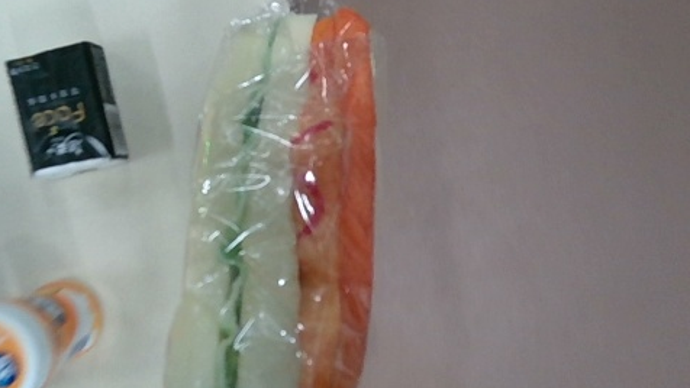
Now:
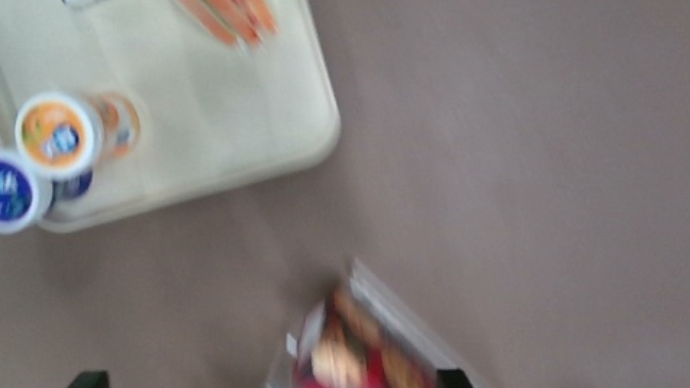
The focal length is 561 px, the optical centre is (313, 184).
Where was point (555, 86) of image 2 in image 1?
[605, 340]
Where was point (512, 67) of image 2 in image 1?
[556, 313]
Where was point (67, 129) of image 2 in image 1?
[4, 359]
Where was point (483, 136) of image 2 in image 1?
out of view
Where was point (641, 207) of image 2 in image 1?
out of view
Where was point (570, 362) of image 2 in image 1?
out of view
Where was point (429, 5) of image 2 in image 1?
[466, 230]
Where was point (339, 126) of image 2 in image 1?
hidden
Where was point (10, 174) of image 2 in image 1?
out of view
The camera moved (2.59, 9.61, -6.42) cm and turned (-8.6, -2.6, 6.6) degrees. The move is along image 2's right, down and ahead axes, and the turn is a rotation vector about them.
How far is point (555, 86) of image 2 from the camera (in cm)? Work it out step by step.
Same point in image 1: (605, 340)
Lens distortion: small
Corrected for the turn = (605, 340) rotated by (8.6, 2.6, -6.6) degrees = (641, 220)
Disparity in y = 220 - 86 = 134 px
Pixels from centre = 220 - 184 = 36 px
Depth = (focal length * move down - pixels from centre * move ahead) / disparity = (561 * 9.61 - 36 * (-6.42)) / 134 = (5391.21 - (-231.12)) / 134 = 5622.33 / 134 = 42.0 cm
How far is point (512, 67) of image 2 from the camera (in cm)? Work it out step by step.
Same point in image 1: (556, 313)
Lens distortion: small
Corrected for the turn = (556, 313) rotated by (8.6, 2.6, -6.6) degrees = (590, 199)
Disparity in y = 199 - 67 = 132 px
Pixels from centre = 199 - 184 = 15 px
Depth = (focal length * move down - pixels from centre * move ahead) / disparity = (561 * 9.61 - 15 * (-6.42)) / 132 = (5391.21 - (-96.3)) / 132 = 5487.51 / 132 = 41.6 cm
